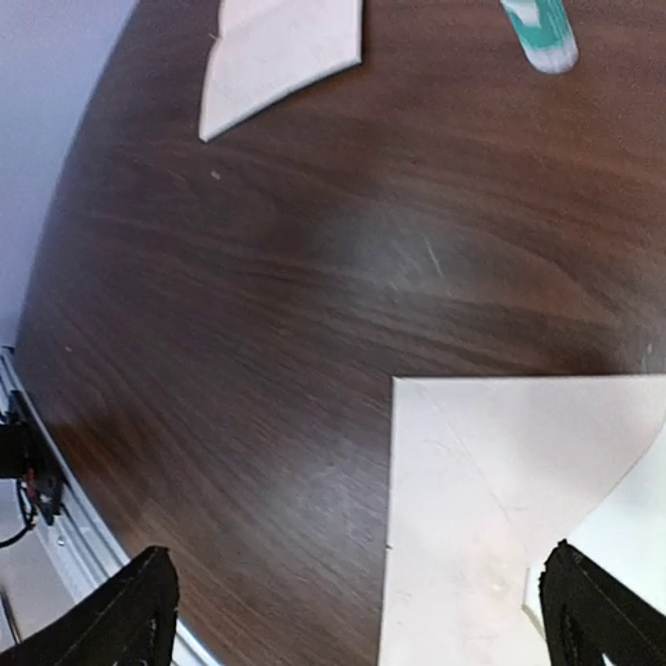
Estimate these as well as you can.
Suppose the robot wants the envelope near x=618, y=465 dead centre in its view. Should it rotate the camera right or left? Right.
Should someone who says the glue stick near x=541, y=24 appears right of the gripper in the wrist camera view be corrected? No.
Sweeping your gaze down the frame from its upper edge, which would you notice first, the glue stick near x=541, y=24 or the envelope near x=618, y=465? The glue stick.
If I rotate the picture 270 degrees clockwise, is the gripper above or below the envelope near x=618, y=465? Below.
If a horizontal line swept up the image from its bottom edge, which would it touch first, the glue stick near x=541, y=24 or the envelope near x=618, y=465? The envelope.
